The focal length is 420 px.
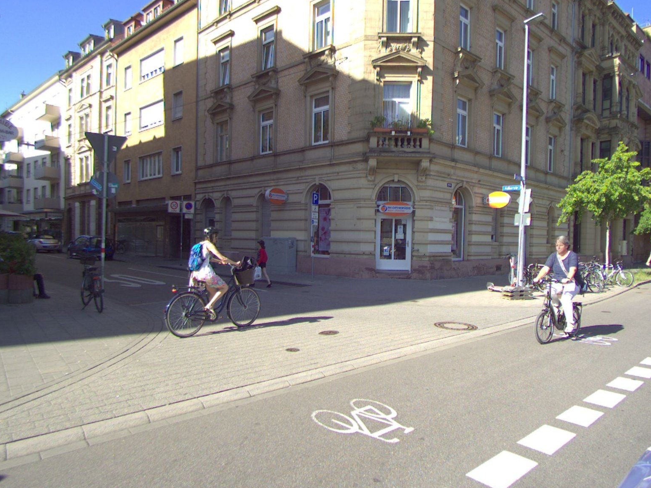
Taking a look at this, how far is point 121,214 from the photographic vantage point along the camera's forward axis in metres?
30.4

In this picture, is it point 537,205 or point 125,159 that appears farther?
point 125,159

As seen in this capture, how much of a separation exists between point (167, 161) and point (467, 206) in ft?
59.2

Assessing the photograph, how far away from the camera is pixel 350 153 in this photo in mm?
16626

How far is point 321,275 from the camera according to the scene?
1673 cm

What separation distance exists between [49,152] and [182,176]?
82.2ft

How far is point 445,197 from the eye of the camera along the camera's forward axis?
54.6 feet

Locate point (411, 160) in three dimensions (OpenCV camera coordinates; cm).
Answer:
(332, -307, 1608)

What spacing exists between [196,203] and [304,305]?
52.4 ft

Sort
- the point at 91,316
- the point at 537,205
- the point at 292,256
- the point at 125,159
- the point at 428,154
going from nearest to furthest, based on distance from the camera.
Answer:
the point at 91,316, the point at 428,154, the point at 292,256, the point at 537,205, the point at 125,159

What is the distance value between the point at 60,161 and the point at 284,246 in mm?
31843

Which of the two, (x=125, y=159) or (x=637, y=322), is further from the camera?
(x=125, y=159)

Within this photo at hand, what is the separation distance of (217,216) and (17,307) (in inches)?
564

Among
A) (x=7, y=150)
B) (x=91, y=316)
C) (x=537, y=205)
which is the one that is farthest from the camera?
(x=7, y=150)

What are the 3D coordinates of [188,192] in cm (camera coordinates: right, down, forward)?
(-801, -291, 2448)

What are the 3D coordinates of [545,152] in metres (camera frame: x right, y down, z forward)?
(11.76, -4.71, 22.44)

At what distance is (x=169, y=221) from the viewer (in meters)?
25.9

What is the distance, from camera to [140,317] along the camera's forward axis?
824 cm

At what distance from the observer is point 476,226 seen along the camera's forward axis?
18212 mm

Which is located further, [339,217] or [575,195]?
[575,195]

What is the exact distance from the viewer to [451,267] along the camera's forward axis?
17.0m

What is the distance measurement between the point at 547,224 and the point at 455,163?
9.02 m

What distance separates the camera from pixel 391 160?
1599cm
